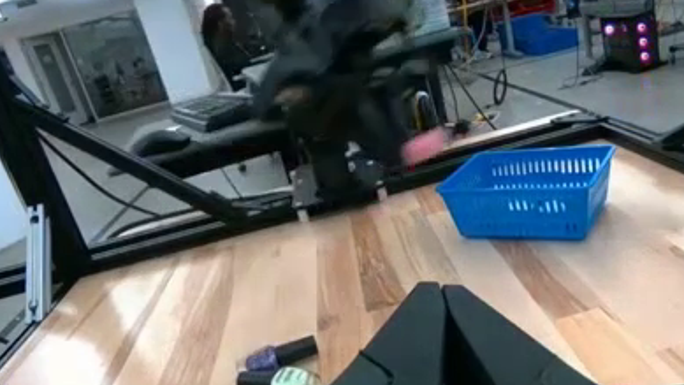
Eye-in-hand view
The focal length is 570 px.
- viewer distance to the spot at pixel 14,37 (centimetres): 456
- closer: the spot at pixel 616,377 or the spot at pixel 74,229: spot at pixel 616,377
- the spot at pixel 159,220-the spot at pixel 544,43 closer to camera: spot at pixel 159,220
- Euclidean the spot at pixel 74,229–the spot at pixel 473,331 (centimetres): 77
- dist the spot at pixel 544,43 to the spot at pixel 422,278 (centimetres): 535
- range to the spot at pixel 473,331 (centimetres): 8
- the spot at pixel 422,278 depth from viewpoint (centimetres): 51
